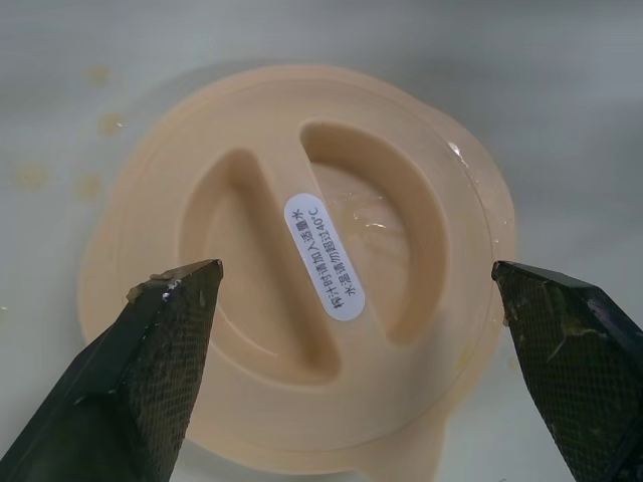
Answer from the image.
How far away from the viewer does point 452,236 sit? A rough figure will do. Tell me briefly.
Approximately 5 inches.

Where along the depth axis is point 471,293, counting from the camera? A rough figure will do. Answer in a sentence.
Point 471,293 sits about 5 inches away.

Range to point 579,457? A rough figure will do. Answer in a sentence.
I'd estimate 3 inches.

